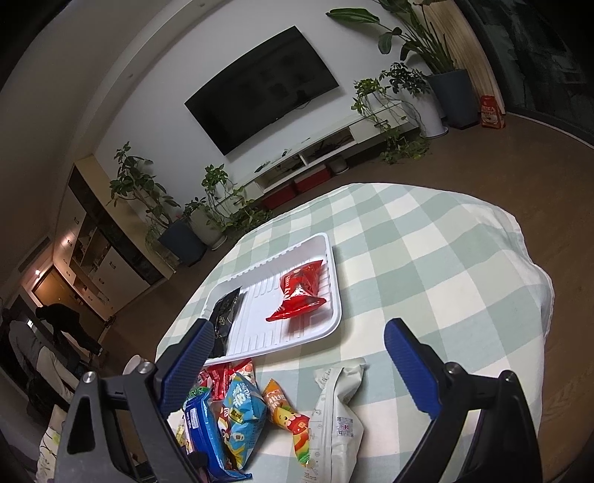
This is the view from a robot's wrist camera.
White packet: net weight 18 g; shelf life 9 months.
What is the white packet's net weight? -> 18 g
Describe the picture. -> A gripper hovers over a table with a green and white checked cloth, a white tray and several snack packets, in a living room with a wall-mounted TV and potted plants.
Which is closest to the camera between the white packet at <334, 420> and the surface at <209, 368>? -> the white packet at <334, 420>
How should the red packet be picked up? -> Grip it gently by its crimped edge so the contents aren't crushed.
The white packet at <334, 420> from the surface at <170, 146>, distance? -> roughly 2690 mm
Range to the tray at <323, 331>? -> roughly 231 mm
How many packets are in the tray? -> There are two packets in the tray.
